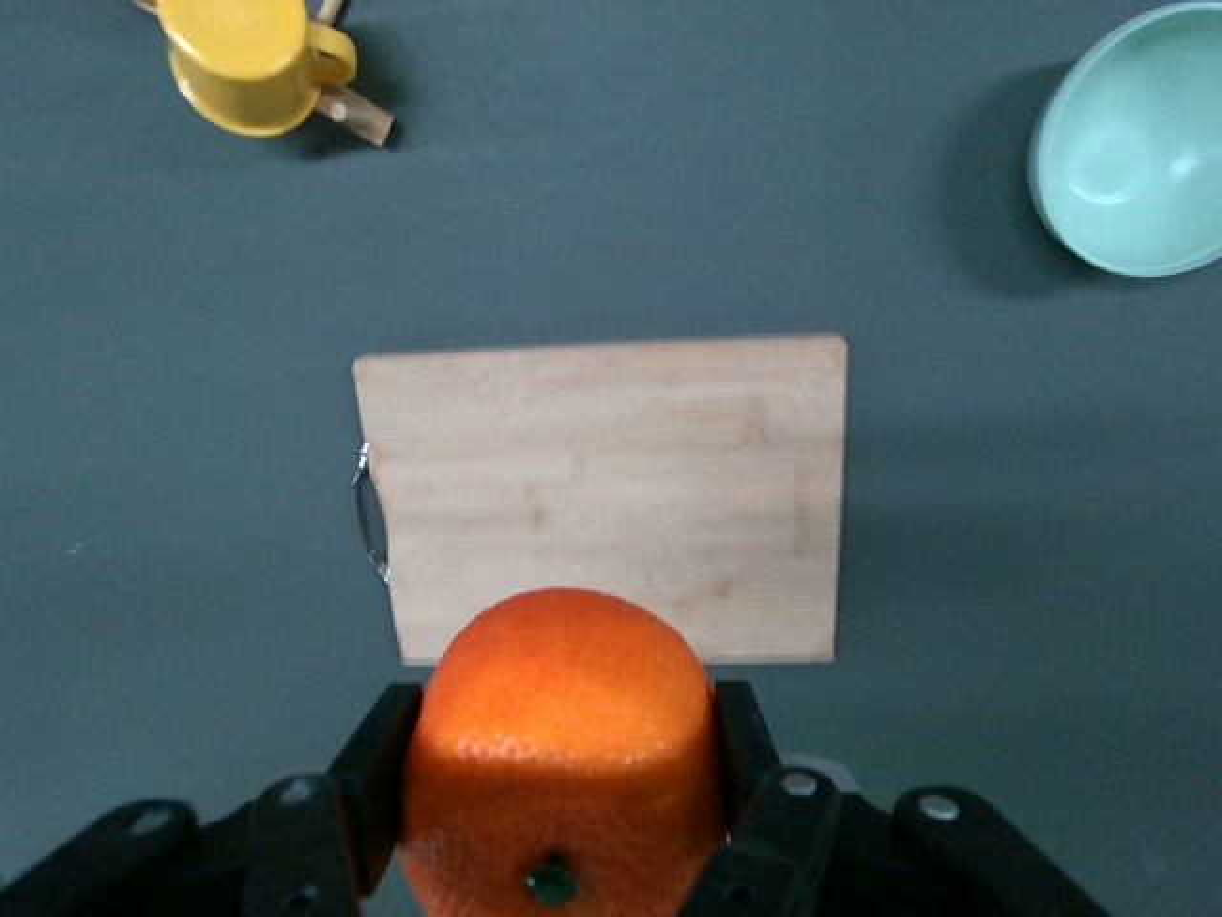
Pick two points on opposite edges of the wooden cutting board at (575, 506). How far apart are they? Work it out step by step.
True span ~ 32.7 cm
Edge pixels: (382, 514), (842, 497)
Apparent span = sqrt((842 - 382)**2 + (514 - 497)**2) = 460 px
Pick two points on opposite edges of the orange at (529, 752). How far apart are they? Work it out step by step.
True span ~ 5.7 cm
Edge pixels: (407, 752), (716, 752)
Apparent span = 716 - 407 = 309 px
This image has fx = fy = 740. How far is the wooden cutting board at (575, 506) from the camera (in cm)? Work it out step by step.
Distance = focal length * true span / apparent span = 740 * 32.7 / 460 = 52.6 cm
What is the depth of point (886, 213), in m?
0.46
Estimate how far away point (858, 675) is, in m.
0.56
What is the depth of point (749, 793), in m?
0.12
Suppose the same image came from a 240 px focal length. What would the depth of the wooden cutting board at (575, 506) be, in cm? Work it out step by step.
Distance = focal length * true span / apparent span = 240 * 32.7 / 460 = 17.1 cm
